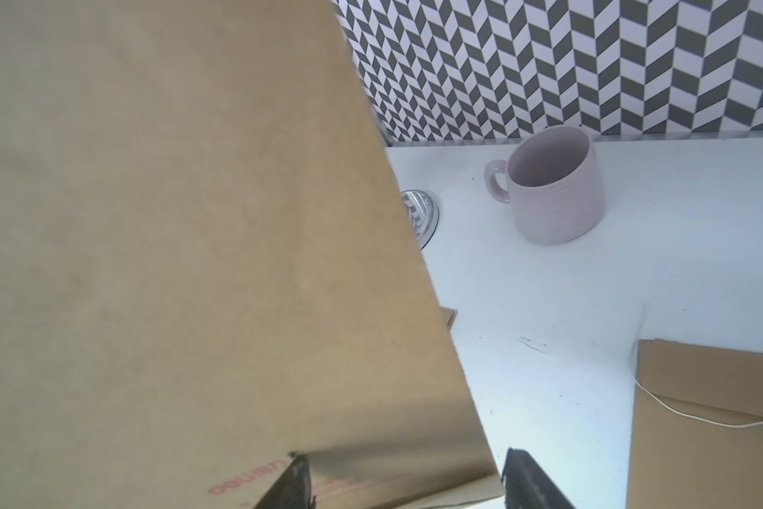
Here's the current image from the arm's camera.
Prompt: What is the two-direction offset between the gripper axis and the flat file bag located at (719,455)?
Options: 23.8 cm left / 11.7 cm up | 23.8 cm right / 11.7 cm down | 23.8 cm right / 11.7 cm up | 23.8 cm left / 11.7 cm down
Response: 23.8 cm right / 11.7 cm down

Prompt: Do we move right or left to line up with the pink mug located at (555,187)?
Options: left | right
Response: right

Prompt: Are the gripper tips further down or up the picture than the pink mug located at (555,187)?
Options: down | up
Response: down

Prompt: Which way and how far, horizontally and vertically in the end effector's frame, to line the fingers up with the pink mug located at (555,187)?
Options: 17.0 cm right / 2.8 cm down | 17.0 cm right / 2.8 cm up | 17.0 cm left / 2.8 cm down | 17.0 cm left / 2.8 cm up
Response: 17.0 cm right / 2.8 cm up

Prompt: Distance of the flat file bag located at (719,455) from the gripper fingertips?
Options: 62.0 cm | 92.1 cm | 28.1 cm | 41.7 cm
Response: 28.1 cm

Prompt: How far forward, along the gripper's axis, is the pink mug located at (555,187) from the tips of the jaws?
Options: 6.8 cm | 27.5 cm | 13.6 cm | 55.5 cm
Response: 27.5 cm

